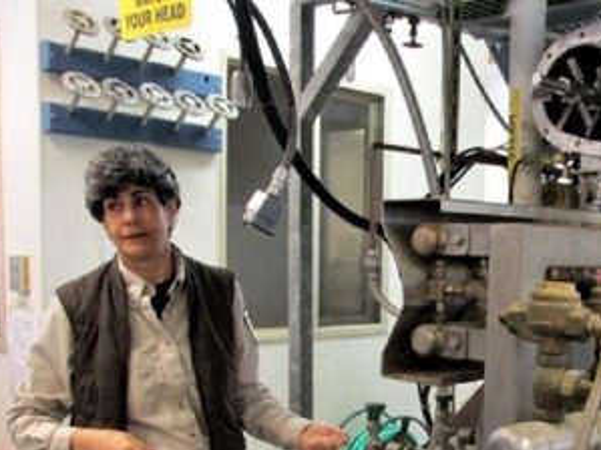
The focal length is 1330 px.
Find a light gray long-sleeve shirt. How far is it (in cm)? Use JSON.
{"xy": [149, 384], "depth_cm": 276.1}
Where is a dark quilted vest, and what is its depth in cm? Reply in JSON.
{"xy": [111, 378], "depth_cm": 270.1}
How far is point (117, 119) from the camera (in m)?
3.490
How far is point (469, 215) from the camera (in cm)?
191.0
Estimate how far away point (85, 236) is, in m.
3.496
